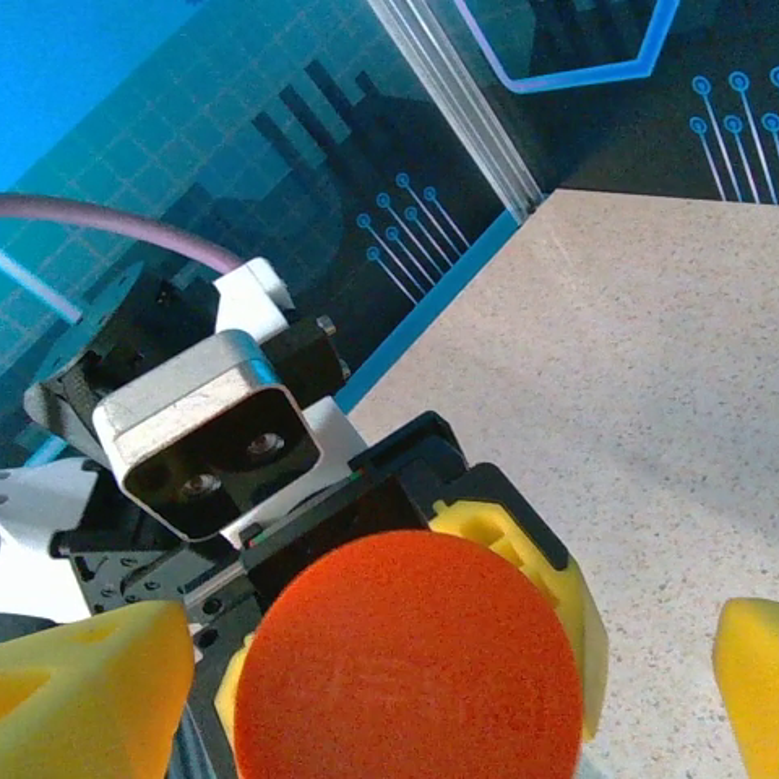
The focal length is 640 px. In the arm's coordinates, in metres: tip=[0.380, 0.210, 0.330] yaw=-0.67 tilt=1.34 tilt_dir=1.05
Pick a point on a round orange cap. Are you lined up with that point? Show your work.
Round orange cap: pixel (408, 658)
Where the gripper would land if lowered straight down: (451, 631)
Error right in the picture: about -0.003 m
Error up in the picture: about -0.005 m
Picture right, in the arm's axes = (cos(yaw), sin(yaw)) = (cos(-0.67), sin(-0.67)) = (0.784, -0.621)
Picture up, in the arm's axes = (-sin(yaw), cos(yaw)) = (0.621, 0.784)
Move = error right * picture right + error up * picture up = -0.003 * (0.784, -0.621) + (-0.005) * (0.621, 0.784) = (-0.005, -0.002) m
Goal = tip + move = (0.380, 0.210) + (-0.005, -0.002) = (0.375, 0.208) m
Length of the move = sqrt((-0.005)^2 + (-0.002)^2) = 0.005 m
Lined up (within 0.02 m)? 0.005 < 0.02, so yes
